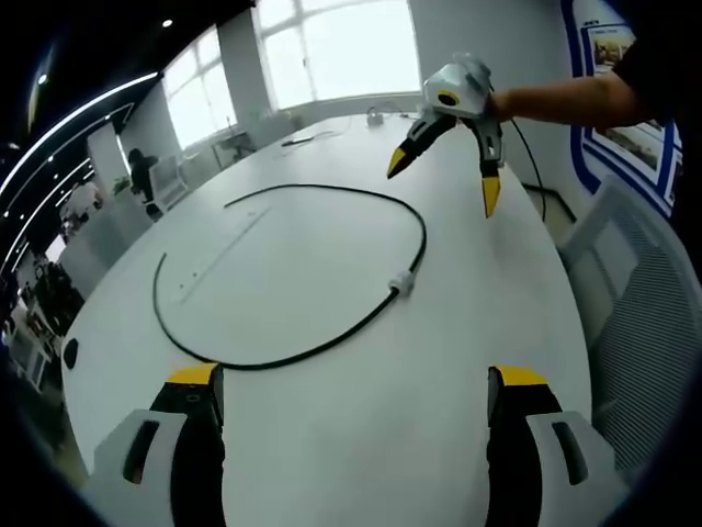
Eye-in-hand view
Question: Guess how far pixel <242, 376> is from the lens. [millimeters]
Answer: 208 mm

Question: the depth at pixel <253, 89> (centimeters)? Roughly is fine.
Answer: 216 cm

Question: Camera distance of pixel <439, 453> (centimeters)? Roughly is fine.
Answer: 13 cm

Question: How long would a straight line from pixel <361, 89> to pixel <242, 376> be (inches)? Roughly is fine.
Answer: 102 in

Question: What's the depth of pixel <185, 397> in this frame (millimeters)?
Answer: 60 mm

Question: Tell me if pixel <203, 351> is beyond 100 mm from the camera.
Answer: Yep

